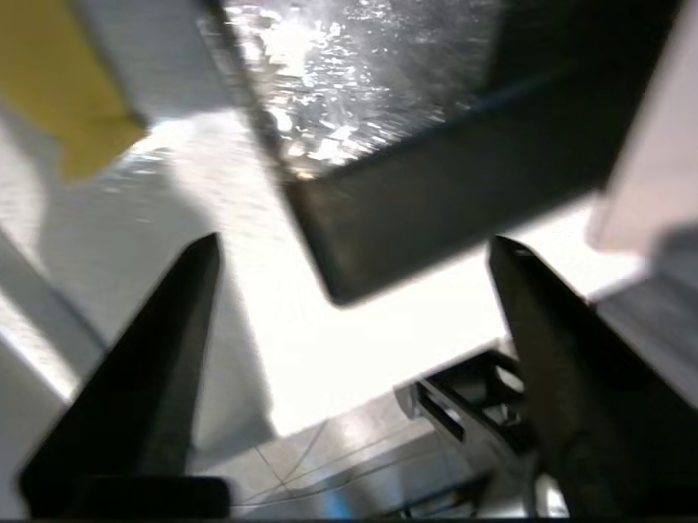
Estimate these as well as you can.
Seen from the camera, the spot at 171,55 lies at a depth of 9.1 inches.
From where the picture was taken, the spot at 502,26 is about 20.2 inches away.
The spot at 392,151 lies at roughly 21.3 inches from the camera.
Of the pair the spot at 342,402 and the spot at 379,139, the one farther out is the spot at 379,139.
